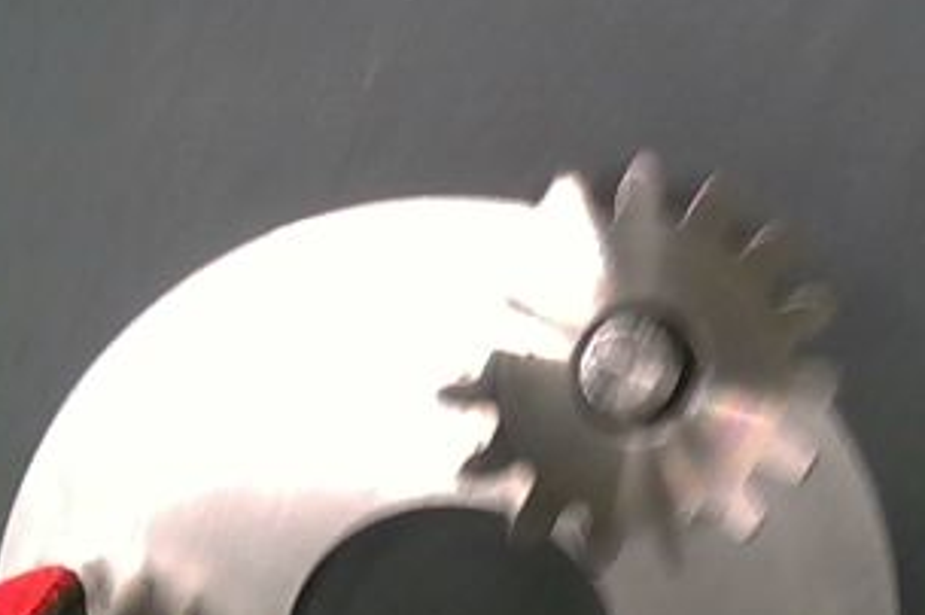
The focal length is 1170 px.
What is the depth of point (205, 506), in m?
0.170
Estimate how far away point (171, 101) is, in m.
0.169
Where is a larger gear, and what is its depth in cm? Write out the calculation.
Position in the image: (670, 394)
Edges: (578, 532), (734, 218)
Size in the image = √((734 − 578)² + (532 − 218)²) = 351 px
Actual size ≈ 4.2 cm
Distance from the camera = focal length × actual size ÷ size in the image = 1170 × 4.2 ÷ 351 = 14.0 cm
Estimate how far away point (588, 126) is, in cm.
17.4
